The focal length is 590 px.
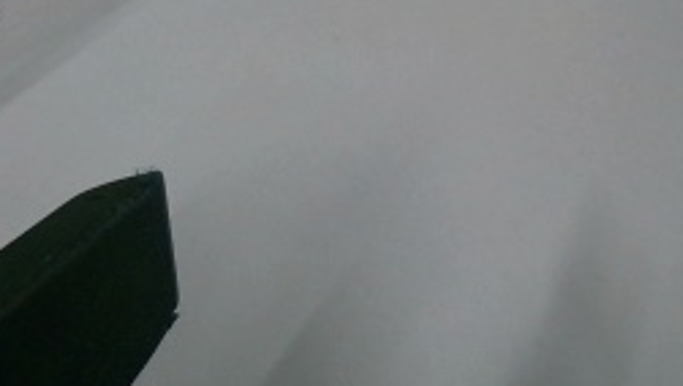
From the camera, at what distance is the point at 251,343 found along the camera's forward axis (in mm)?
132

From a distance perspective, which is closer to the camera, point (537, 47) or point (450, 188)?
point (450, 188)

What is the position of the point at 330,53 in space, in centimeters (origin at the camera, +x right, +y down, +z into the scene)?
(-0.3, -4.3, 18.1)

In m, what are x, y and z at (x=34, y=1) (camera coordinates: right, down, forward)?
(-0.096, -0.060, 0.193)

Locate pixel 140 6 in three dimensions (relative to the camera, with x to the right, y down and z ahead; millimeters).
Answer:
(-63, -59, 192)

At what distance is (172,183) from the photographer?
155mm

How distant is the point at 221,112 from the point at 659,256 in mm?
122

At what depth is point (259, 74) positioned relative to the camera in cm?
17.6

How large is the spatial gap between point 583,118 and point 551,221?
0.129 feet

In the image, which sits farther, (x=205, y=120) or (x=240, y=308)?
(x=205, y=120)

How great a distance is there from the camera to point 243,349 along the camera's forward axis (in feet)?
0.433

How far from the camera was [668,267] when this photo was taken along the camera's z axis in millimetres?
141

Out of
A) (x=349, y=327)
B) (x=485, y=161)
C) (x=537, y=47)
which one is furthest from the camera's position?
(x=537, y=47)

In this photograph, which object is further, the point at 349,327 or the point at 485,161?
the point at 485,161

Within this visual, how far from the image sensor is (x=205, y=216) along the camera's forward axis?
0.150m

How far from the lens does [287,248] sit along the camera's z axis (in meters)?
0.145

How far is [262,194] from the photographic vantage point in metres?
0.153

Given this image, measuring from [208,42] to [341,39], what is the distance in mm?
41

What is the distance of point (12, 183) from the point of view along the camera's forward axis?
0.155 meters

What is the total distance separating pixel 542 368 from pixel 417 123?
0.073 meters

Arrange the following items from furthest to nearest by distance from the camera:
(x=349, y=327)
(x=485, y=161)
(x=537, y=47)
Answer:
1. (x=537, y=47)
2. (x=485, y=161)
3. (x=349, y=327)

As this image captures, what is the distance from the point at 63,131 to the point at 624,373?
15.2 cm

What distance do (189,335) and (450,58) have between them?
0.109m
